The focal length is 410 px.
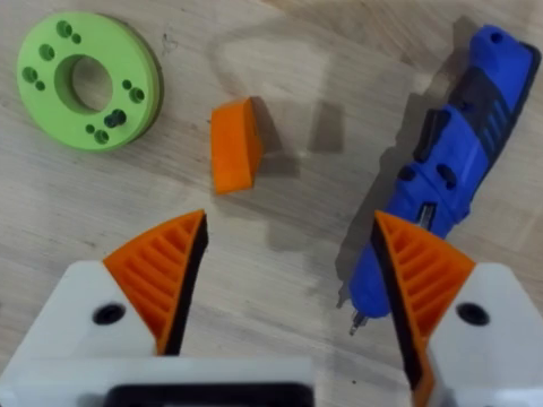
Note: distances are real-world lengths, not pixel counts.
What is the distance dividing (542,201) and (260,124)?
8.52 inches

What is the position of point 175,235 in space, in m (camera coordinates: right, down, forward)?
(-0.038, 0.013, 0.164)

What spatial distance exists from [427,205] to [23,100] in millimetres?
272

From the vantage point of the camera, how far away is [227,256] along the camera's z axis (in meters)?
0.329

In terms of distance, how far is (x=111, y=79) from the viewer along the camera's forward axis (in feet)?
0.930

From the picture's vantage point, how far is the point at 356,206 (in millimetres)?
311

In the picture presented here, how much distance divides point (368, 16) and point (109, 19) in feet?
0.536

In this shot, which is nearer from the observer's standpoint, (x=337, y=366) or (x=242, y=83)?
(x=242, y=83)

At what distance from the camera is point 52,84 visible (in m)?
0.269

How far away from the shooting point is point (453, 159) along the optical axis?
25.7 centimetres

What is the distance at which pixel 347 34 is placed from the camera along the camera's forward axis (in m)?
0.270

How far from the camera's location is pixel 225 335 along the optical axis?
0.356 m

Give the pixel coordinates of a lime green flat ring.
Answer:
[88,78]

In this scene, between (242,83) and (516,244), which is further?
(516,244)

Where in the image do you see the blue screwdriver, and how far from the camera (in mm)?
(456, 215), 270 mm

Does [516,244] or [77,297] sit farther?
[516,244]

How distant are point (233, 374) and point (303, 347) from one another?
10.98 inches

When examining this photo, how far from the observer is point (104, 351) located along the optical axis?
0.107 meters

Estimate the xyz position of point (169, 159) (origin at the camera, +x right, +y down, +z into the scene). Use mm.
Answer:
(-75, -32, 304)
